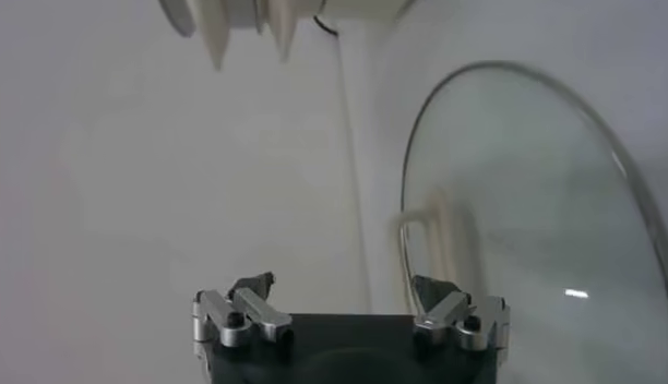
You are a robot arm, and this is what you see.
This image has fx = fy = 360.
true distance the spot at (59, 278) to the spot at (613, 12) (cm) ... 72.0
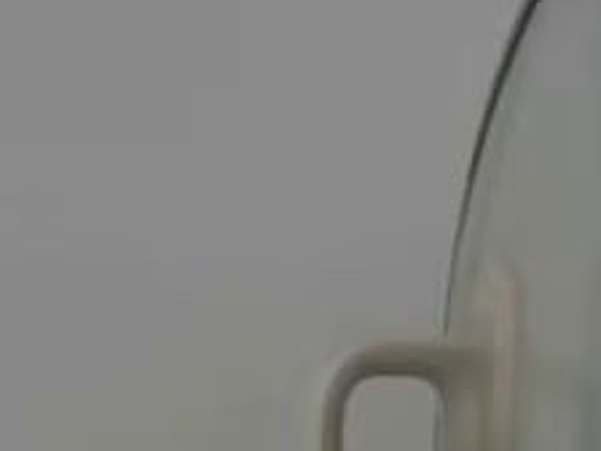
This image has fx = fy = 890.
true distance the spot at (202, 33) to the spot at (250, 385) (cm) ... 22.1
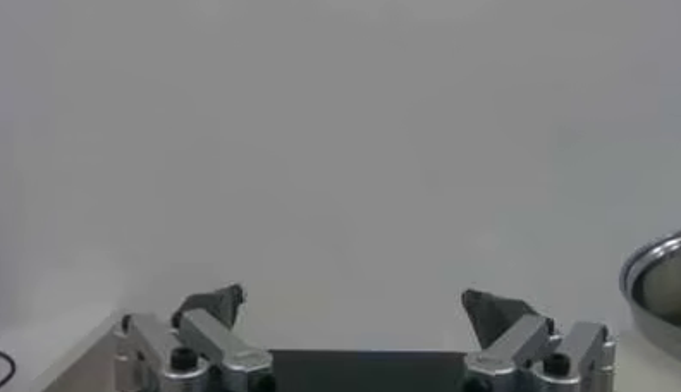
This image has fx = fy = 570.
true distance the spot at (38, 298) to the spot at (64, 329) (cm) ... 9.7
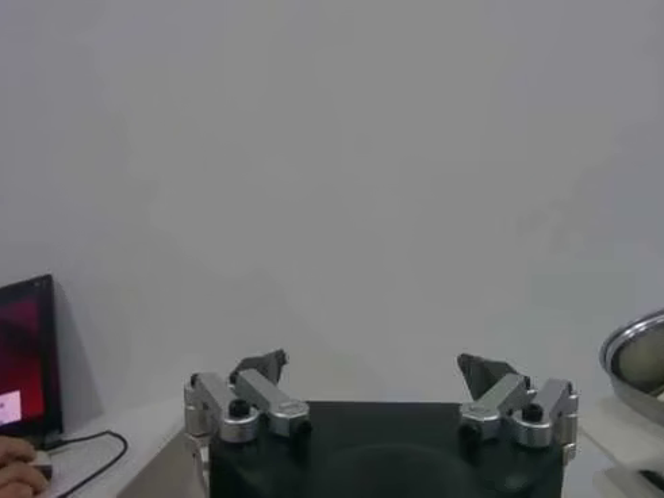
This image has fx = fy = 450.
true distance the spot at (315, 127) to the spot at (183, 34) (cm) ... 26.4
